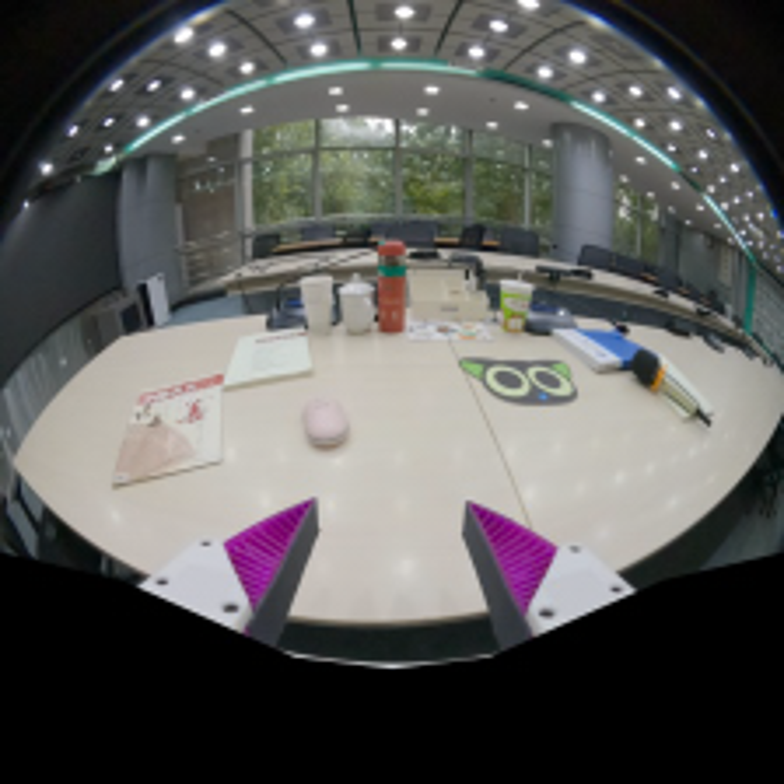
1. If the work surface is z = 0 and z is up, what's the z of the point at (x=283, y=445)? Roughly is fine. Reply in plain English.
It's 0cm up.
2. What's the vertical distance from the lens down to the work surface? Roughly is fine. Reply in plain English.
It's 28cm up.
